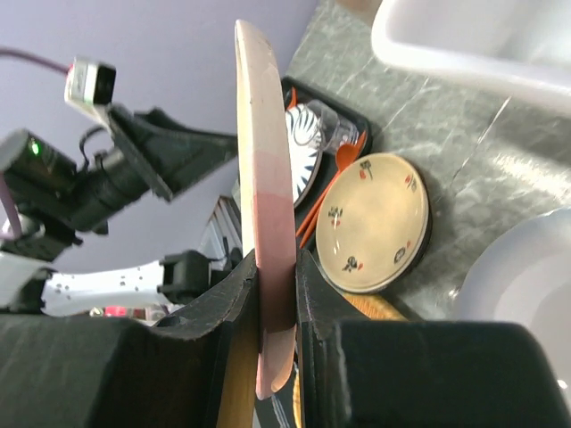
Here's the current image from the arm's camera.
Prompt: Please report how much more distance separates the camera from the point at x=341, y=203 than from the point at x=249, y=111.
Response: Depth-wise, the point at x=341, y=203 exceeds the point at x=249, y=111 by 32.0 cm.

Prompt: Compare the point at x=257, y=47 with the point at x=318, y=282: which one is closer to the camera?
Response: Between the point at x=318, y=282 and the point at x=257, y=47, the nearer to the camera turns out to be the point at x=318, y=282.

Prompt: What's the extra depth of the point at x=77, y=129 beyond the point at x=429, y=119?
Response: The camera's distance to the point at x=77, y=129 is greater than its distance to the point at x=429, y=119 by 29.4 cm.

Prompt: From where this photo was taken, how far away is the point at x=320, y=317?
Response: Seen from the camera, the point at x=320, y=317 lies at a depth of 7.7 cm.

